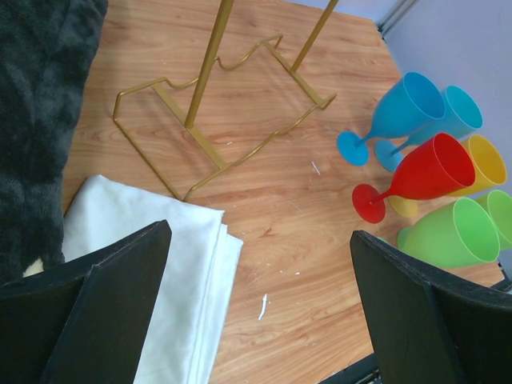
Would the centre of the photo get closer to the green cup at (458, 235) if the green cup were nudged slightly leftward?
1. yes
2. no
1

Facing the same way as the lens, would the green cup be off to your left or right?
1. right
2. left
1

